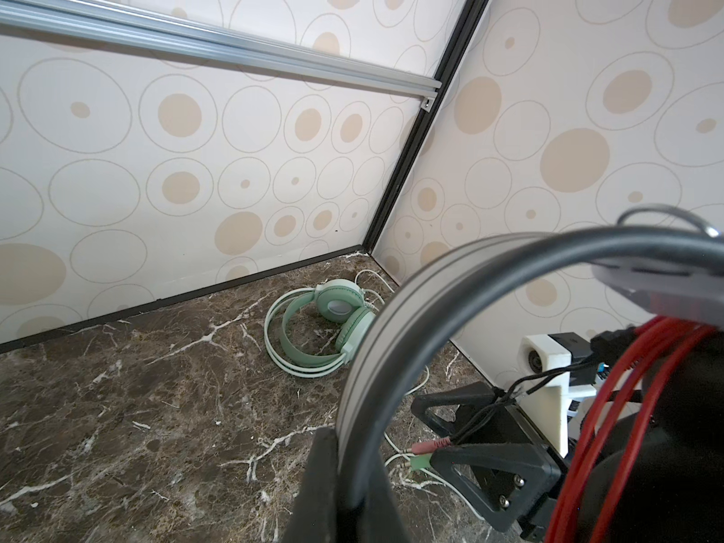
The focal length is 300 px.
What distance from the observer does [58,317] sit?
47.3 centimetres

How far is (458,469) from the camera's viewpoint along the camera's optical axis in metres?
0.262

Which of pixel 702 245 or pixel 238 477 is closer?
pixel 702 245

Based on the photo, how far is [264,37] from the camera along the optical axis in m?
0.421

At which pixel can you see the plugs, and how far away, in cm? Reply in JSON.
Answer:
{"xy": [425, 453], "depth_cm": 25.5}

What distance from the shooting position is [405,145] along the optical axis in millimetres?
789

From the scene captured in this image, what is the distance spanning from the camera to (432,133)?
0.762 meters

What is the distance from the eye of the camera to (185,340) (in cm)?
52.5

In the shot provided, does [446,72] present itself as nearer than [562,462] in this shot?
No

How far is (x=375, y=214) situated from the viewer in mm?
914

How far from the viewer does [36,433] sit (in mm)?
368

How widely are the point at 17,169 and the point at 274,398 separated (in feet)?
1.474

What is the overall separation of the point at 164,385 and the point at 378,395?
529 millimetres

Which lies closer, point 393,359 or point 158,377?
point 393,359

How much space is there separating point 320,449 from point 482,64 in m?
0.774

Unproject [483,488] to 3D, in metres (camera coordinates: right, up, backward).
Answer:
(0.100, -0.169, -0.260)

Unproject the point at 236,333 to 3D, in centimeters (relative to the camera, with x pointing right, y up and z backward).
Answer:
(-24.4, -11.3, -57.3)

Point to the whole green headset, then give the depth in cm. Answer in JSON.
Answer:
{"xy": [321, 324], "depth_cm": 66.2}

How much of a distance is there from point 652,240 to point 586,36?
66.7cm
